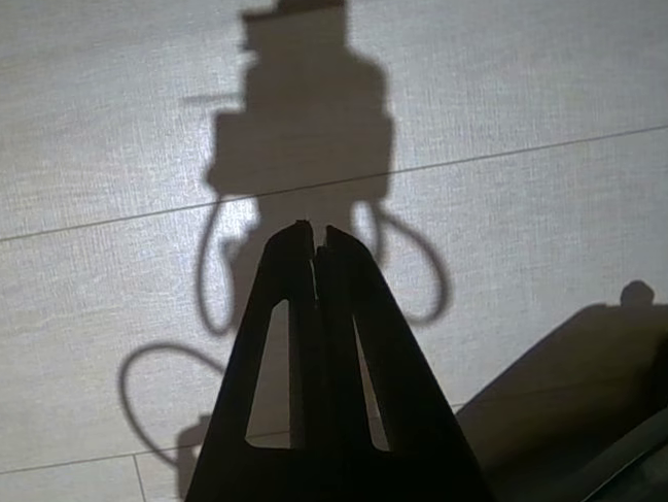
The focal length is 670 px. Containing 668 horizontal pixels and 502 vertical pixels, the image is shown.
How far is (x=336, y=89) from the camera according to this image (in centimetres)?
50.8

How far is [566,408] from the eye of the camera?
571mm

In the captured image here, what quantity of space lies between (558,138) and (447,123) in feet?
0.278

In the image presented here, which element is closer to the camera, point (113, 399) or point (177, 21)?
point (177, 21)

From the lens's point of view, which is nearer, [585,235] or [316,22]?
[316,22]

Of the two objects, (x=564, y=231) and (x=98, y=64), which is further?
(x=564, y=231)

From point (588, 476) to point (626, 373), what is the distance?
0.204 m

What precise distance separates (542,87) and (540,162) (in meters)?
0.055

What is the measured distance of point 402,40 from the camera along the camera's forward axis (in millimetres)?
507

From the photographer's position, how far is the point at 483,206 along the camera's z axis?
53.5cm

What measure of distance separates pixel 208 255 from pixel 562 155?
11.04 inches

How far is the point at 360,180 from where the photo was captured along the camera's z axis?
0.523 metres

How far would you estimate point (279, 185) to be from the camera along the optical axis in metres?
0.517

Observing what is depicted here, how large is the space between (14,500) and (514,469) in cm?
42.6

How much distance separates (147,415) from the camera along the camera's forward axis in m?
0.541

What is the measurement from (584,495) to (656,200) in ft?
0.861

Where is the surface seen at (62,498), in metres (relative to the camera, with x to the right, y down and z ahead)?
(-0.235, 0.214, 0.548)

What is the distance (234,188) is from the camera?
20.25 inches

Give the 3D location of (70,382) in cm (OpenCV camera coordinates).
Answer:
(-21.8, 10.9, 53.1)

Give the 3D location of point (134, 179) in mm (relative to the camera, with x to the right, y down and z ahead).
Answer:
(-154, -55, 506)

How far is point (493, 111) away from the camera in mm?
523
